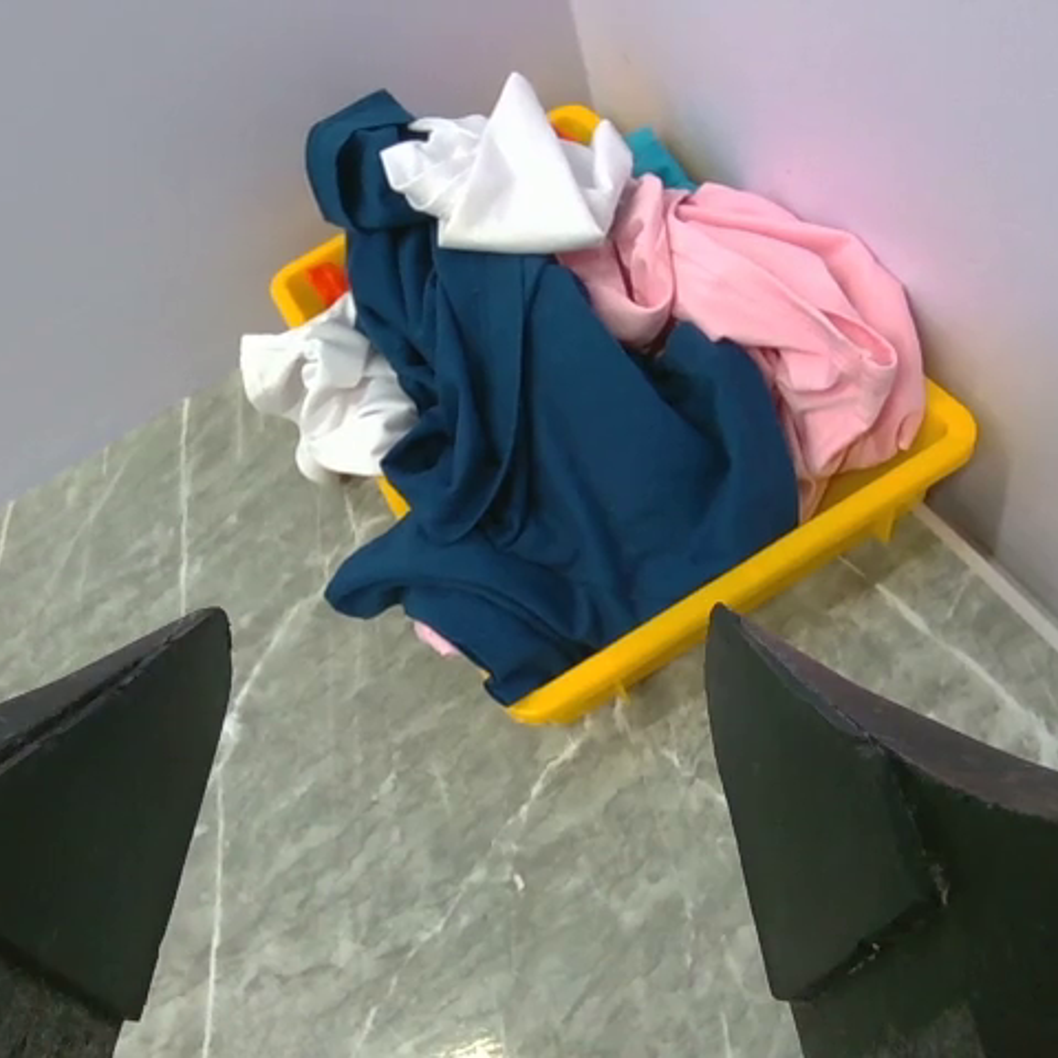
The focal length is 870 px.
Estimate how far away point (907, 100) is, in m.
0.342
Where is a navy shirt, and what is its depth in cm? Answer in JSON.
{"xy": [543, 439], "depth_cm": 40.4}
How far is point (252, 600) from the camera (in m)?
0.523
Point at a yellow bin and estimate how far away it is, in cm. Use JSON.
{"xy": [873, 497], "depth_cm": 37.8}
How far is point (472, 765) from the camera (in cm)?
43.0
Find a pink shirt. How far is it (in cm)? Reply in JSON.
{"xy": [761, 309], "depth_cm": 39.2}
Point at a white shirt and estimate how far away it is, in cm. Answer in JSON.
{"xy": [499, 177], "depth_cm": 41.8}
